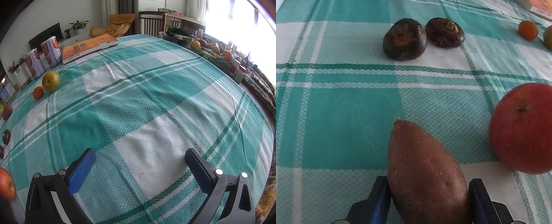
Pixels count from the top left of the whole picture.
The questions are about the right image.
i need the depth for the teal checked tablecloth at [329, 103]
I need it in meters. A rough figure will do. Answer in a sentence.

The distance between the lens and the teal checked tablecloth at [329, 103] is 0.16 m.

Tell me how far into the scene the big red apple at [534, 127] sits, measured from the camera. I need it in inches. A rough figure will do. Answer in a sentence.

Looking through the camera, the big red apple at [534, 127] is about 5 in away.

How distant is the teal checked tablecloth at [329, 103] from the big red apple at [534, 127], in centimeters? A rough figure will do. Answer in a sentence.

The segment joining the big red apple at [534, 127] and the teal checked tablecloth at [329, 103] has a length of 14 cm.

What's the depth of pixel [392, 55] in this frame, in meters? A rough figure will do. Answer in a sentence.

The camera is separated from pixel [392, 55] by 0.20 m.

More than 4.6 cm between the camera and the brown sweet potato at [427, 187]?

yes

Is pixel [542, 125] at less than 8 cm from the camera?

no

